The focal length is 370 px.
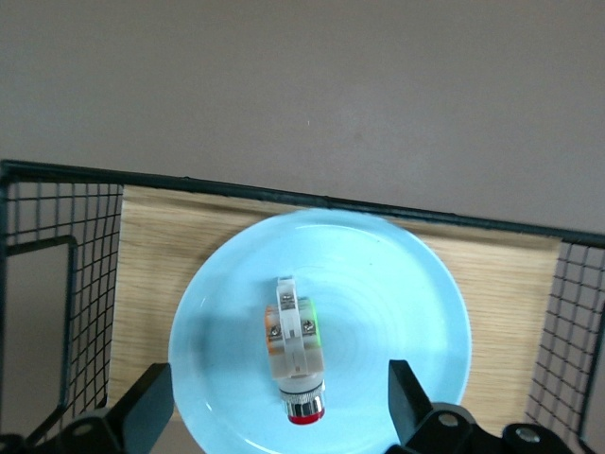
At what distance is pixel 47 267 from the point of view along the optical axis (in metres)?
0.38

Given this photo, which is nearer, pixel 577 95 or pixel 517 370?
pixel 517 370

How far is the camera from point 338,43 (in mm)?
372

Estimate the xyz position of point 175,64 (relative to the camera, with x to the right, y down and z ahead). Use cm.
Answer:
(-13.0, -16.6, 36.3)

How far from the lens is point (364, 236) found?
8.78 inches

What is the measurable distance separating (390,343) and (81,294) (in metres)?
0.33

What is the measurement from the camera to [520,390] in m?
0.26

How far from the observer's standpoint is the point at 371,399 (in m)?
0.24

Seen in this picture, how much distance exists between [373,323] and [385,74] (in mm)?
267

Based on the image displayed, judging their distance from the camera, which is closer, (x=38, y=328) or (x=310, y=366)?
(x=310, y=366)

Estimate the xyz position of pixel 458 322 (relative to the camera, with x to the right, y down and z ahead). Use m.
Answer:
(0.098, 0.058, 0.232)

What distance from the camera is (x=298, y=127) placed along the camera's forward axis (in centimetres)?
38.0

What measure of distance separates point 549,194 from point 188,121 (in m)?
0.40

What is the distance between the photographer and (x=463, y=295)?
24.7cm

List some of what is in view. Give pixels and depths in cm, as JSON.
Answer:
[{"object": "red button", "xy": [295, 350], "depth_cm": 19.9}, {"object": "light blue plate", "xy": [397, 312], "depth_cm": 23.6}]

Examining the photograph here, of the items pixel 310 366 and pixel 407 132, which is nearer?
pixel 310 366

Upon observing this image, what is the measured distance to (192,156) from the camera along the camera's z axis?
376 millimetres

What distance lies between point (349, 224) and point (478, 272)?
0.325ft
